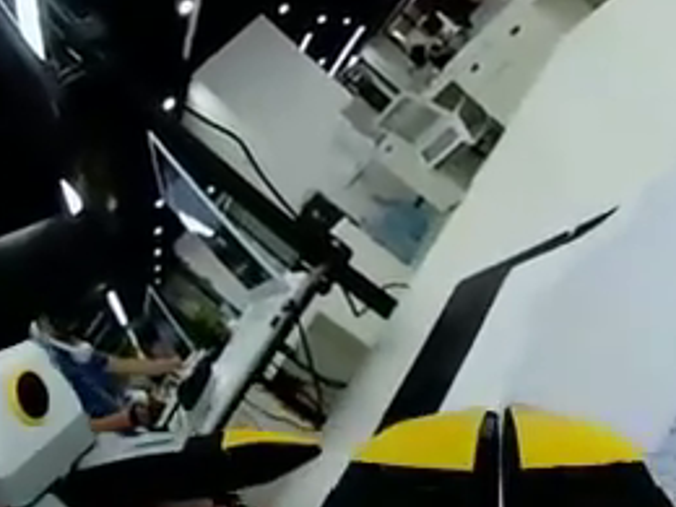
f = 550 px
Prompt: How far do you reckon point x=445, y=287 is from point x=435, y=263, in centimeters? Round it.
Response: 10 centimetres

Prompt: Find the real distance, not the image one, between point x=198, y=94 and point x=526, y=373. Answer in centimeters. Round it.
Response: 490 centimetres

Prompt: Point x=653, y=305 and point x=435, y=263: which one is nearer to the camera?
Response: point x=653, y=305

